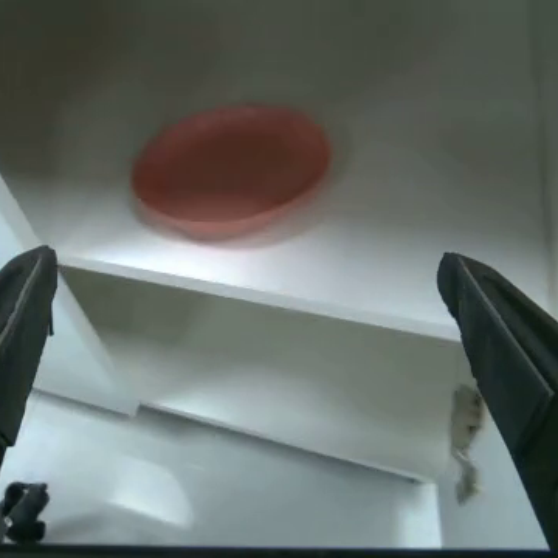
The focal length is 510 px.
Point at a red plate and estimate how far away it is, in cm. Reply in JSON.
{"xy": [231, 168], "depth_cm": 44.5}
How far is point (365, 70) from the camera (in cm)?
50.3
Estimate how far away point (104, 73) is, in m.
0.574
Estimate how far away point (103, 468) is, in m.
0.684
